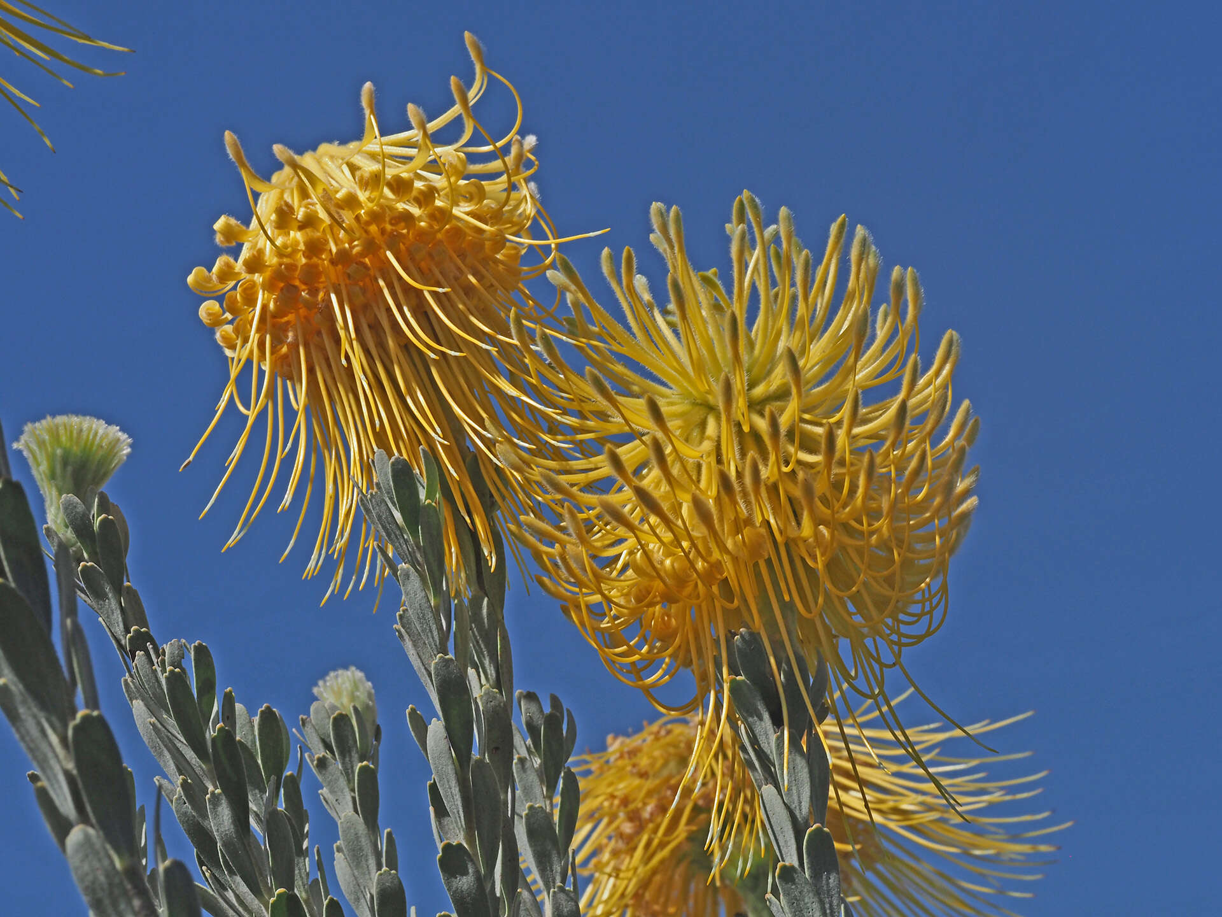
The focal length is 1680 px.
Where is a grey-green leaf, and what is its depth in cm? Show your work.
Location: (104, 781)
Opposite edges: (82, 710), (127, 861)
Size in the image = √((127 - 82)² + (861 - 710)²) = 158 px
Physical size ≈ 2.4 cm
Depth = focal length · physical size / size in the image = 1680 · 2.4 / 158 = 25.5 cm
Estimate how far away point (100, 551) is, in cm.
35.9
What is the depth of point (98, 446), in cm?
36.6
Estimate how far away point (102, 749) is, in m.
0.261
